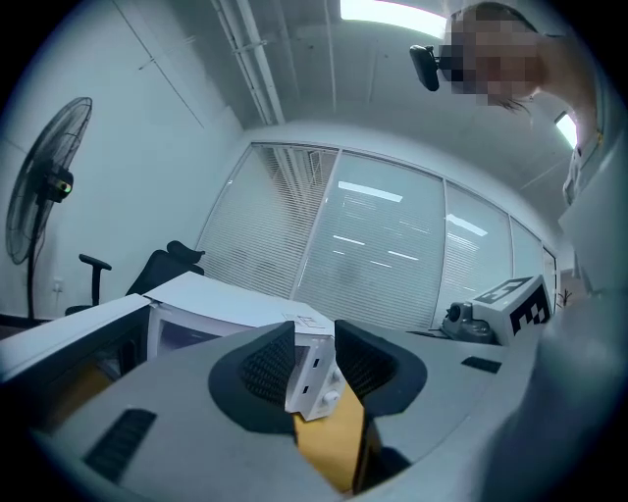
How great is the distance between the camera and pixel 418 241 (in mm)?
1018

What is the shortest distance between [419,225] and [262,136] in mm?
1944

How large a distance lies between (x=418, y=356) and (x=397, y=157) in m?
1.71

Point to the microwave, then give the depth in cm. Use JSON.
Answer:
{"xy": [226, 304], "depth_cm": 26.4}

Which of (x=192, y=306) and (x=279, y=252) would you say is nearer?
(x=192, y=306)

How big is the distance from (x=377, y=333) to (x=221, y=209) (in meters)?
1.63

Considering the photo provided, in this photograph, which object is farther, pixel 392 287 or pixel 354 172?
pixel 354 172

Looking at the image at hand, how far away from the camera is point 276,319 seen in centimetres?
29.0

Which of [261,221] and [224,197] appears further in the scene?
[224,197]

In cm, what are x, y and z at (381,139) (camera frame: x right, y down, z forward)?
(71.7, -118.7, 129.1)

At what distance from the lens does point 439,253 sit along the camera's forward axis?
97.6cm

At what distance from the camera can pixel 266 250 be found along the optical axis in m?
1.14

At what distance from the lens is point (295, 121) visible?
4.891ft

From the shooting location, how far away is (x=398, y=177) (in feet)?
3.82

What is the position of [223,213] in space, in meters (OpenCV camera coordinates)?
(-0.890, -0.361, 1.295)

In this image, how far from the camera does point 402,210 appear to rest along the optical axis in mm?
1089

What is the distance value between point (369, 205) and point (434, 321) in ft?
3.39

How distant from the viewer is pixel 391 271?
99.3cm
